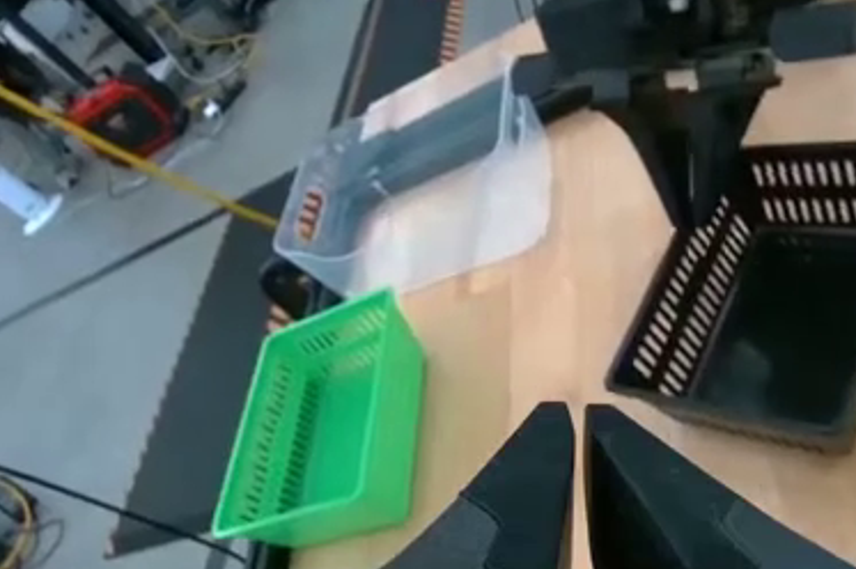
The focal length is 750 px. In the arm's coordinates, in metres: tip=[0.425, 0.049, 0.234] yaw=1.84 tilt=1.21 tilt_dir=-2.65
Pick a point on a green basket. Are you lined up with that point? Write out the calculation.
Green basket: at (317, 480)
Going straight down, the gripper lands: below the image
Error right in the image: about -0.281 m
Error up in the image: about 0.204 m
Image right, in the arm's axes = (cos(yaw), sin(yaw)) = (cos(1.84), sin(1.84)) = (-0.266, 0.964)
Image up, in the arm's axes = (-sin(yaw), cos(yaw)) = (-0.964, -0.266)
Move = error right * image right + error up * image up = -0.281 * (-0.266, 0.964) + 0.204 * (-0.964, -0.266) = (-0.122, -0.325) m
New position = tip + move = (0.425, 0.049) + (-0.122, -0.325) = (0.303, -0.276) m
Length of the move = sqrt((-0.122)^2 + (-0.325)^2) = 0.347 m
Lined up (within 0.02 m)? 0.347 >= 0.02, so no
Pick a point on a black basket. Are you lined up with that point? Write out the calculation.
Black basket: at (758, 336)
Going straight down, the gripper lands: below the image
Error right in the image: about 0.006 m
Error up in the image: about 0.203 m
Image right, in the arm's axes = (cos(yaw), sin(yaw)) = (cos(1.84), sin(1.84)) = (-0.266, 0.964)
Image up, in the arm's axes = (-sin(yaw), cos(yaw)) = (-0.964, -0.266)
Move = error right * image right + error up * image up = 0.006 * (-0.266, 0.964) + 0.203 * (-0.964, -0.266) = (-0.197, -0.048) m
New position = tip + move = (0.425, 0.049) + (-0.197, -0.048) = (0.228, 0.001) m
Length of the move = sqrt((-0.197)^2 + (-0.048)^2) = 0.203 m
Lined up (within 0.02 m)? 0.203 >= 0.02, so no
